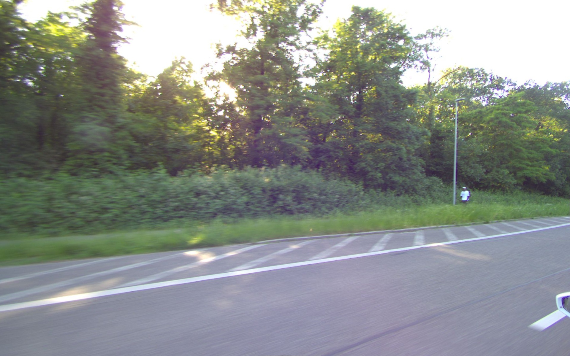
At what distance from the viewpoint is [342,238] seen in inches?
367

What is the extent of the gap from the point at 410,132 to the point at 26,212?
22453 millimetres

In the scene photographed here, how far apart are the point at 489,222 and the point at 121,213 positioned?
16672mm

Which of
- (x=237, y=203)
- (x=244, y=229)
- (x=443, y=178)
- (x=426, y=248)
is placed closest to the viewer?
(x=426, y=248)

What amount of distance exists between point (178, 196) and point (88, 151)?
6.17 meters

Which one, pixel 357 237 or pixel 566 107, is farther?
pixel 566 107

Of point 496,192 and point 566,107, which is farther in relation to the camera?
point 566,107

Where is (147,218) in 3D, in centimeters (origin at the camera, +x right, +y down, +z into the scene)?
(-530, 141, 1108)

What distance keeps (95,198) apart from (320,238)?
27.2 feet

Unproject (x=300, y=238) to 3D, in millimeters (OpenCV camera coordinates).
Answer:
(437, 1787, 9370)

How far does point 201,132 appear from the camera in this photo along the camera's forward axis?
22147 millimetres

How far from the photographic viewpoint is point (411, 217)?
12913mm

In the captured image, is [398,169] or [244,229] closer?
[244,229]

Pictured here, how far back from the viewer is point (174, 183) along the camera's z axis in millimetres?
12063

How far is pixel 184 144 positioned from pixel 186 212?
6921mm

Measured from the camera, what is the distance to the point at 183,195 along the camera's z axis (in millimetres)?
12618

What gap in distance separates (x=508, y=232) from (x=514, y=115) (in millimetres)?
28254

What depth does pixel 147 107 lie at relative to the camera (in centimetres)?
1888

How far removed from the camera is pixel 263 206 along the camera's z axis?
14.4 m

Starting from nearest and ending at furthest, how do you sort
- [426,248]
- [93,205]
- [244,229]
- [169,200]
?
[426,248] → [244,229] → [93,205] → [169,200]

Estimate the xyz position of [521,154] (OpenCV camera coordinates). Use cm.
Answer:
(2526, -268, 3155)

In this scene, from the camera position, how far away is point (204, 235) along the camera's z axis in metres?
8.31

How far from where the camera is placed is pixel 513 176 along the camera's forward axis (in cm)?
3258
